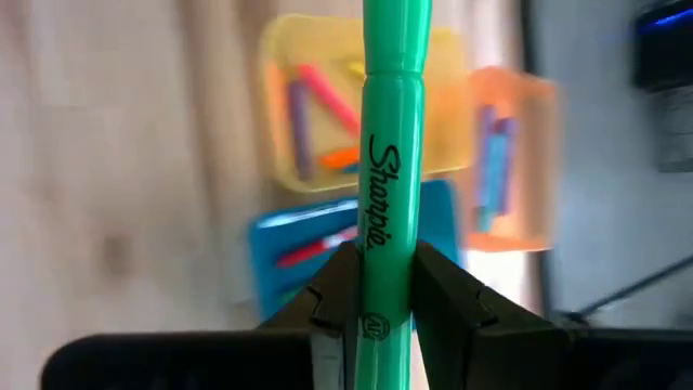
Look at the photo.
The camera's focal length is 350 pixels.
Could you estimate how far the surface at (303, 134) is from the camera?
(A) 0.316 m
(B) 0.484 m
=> (A) 0.316 m
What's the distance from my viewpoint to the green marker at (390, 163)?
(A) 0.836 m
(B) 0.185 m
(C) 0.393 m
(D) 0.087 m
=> (D) 0.087 m
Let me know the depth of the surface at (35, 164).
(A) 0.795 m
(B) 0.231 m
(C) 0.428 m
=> (B) 0.231 m
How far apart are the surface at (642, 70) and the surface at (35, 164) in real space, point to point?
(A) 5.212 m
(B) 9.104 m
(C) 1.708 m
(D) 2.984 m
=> (D) 2.984 m
